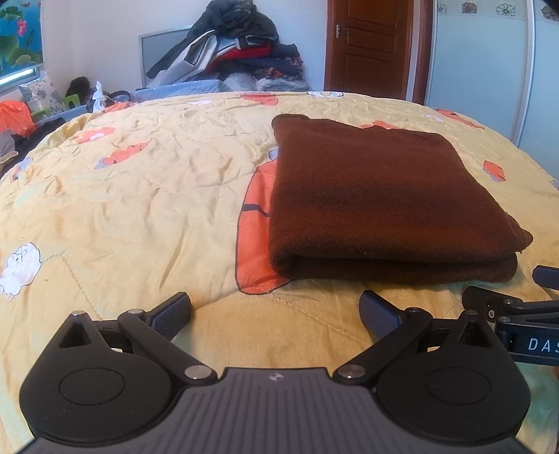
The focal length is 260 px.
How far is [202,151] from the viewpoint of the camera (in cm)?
31.4

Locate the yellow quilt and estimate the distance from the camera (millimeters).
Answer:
(140, 196), 234 millimeters

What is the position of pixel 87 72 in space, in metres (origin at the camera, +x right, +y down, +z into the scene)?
(-1.984, -1.689, 1.810)

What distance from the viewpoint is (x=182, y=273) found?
16.4 cm

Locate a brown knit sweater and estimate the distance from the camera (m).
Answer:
(381, 203), 0.167 m

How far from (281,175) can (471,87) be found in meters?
1.286

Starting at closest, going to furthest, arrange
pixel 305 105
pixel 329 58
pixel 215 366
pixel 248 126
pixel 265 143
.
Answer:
pixel 215 366 < pixel 265 143 < pixel 248 126 < pixel 305 105 < pixel 329 58

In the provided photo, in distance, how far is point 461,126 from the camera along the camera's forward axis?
1.683 ft

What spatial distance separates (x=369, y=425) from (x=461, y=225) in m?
0.162

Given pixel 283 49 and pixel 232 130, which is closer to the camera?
pixel 232 130

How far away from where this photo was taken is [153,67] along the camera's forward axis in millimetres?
1740

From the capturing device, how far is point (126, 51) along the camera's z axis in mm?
1787

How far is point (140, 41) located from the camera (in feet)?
5.721

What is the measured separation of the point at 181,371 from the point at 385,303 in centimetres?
9.1

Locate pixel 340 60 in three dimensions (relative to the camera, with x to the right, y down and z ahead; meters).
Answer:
(0.598, -1.601, 1.995)

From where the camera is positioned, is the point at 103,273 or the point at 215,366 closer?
the point at 215,366

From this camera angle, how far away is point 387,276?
15.1 centimetres

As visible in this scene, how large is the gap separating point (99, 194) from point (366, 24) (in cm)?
263.6

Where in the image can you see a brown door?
(370, 49)

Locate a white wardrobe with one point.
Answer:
(482,70)

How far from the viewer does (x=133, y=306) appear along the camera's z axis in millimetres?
141
